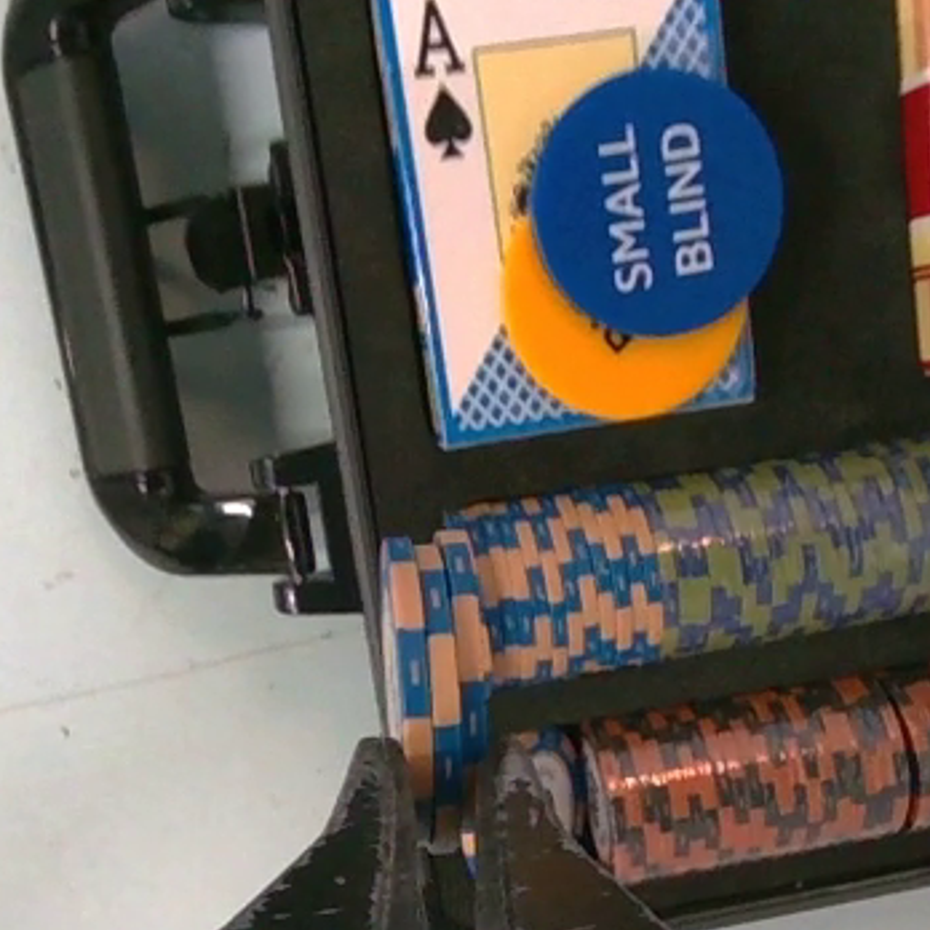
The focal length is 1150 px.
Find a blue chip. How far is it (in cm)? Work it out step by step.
Pixel: (656, 175)
Opposite edges: (658, 70), (658, 335)
Apparent size = 335 - 70 = 265 px
Actual size ≈ 4.8 cm
Depth = focal length · actual size / apparent size = 1150 · 4.8 / 265 = 20.8 cm
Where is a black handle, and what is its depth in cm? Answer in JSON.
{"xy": [199, 530], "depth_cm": 25.6}
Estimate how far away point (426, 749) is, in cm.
13.3
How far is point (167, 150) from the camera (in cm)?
26.1
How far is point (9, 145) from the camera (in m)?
0.263
